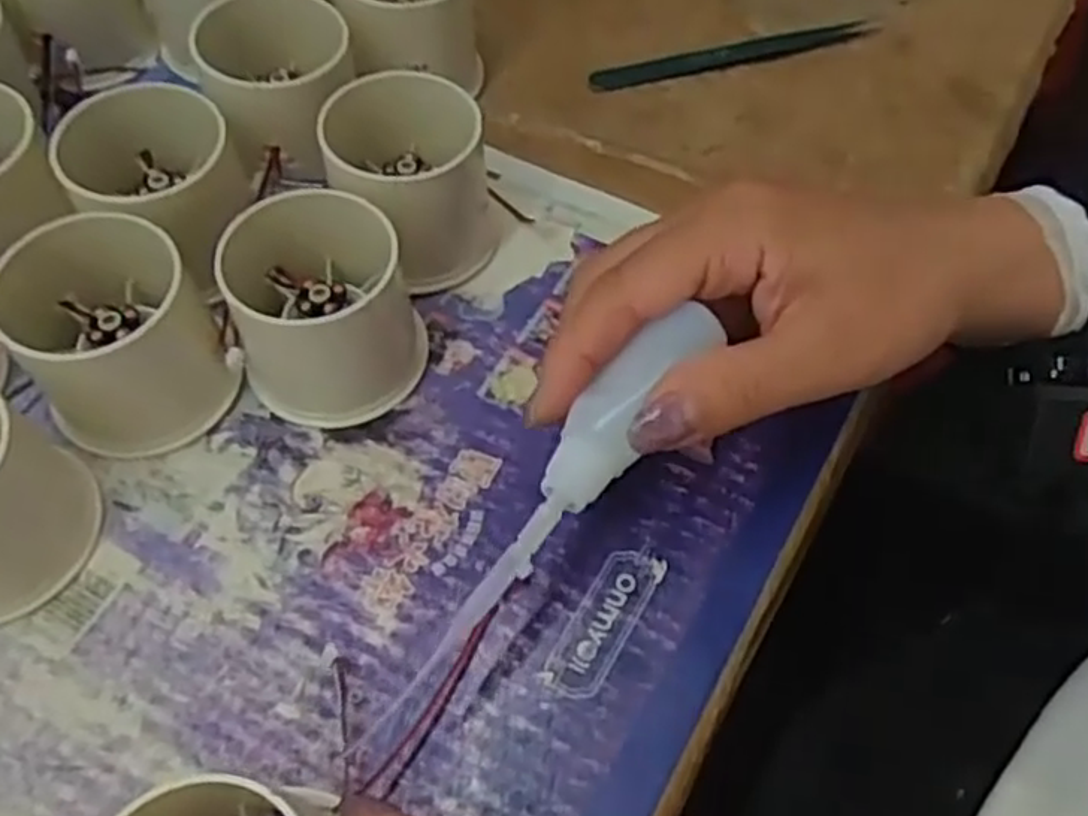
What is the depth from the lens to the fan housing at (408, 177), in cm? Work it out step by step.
Edges: (412, 72), (412, 294)
True span parallel to the image plane ≈ 7.4 cm
Span in the image = 294 − 72 = 222 px
Focal length ≈ 980 px
Depth = focal length × true span ÷ span in the image = 980 × 7.4 ÷ 222 = 32.7 cm
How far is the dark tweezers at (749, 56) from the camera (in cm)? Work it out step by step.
Edges: (589, 83), (872, 27)
True span parallel to the image plane ≈ 12.0 cm
Span in the image = √((872 − 589)² + (83 − 27)²) = 288 px
Depth = focal length × true span ÷ span in the image = 980 × 12.0 ÷ 288 = 40.8 cm
